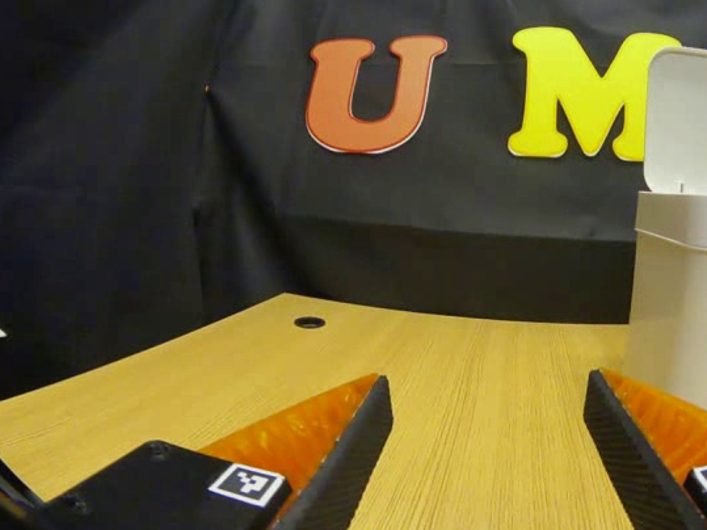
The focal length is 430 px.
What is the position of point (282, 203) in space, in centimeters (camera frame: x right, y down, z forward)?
(-15.1, -13.7, 86.0)

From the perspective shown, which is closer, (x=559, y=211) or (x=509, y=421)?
(x=509, y=421)

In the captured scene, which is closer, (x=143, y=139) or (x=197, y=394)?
(x=197, y=394)

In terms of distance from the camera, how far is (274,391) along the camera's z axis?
0.459m

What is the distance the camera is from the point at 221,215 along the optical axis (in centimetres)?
89.3

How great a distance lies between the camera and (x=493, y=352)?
55.4 cm

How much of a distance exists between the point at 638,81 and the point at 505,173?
1.099 feet

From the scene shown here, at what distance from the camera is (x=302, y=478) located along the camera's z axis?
0.099 meters

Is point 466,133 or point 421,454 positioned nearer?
point 421,454

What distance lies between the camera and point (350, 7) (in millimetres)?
770

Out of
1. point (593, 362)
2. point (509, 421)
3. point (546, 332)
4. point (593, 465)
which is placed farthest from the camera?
point (546, 332)

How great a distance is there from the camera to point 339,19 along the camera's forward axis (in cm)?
78.2

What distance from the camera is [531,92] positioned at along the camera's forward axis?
650 mm

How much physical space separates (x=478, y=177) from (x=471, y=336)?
1.072ft

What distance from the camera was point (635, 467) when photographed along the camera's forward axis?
0.083 meters

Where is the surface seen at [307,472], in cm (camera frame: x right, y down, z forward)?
(-1.7, 6.3, 10.1)

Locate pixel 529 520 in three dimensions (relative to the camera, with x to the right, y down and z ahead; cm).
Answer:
(10.6, 22.6, 24.2)

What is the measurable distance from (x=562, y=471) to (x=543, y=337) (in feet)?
1.086

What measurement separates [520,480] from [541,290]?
1.601 feet

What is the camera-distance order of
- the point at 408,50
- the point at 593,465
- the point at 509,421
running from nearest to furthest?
the point at 593,465 < the point at 509,421 < the point at 408,50

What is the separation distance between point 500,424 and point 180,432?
31.8 cm

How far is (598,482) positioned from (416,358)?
1.020ft

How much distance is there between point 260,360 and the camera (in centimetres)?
53.6
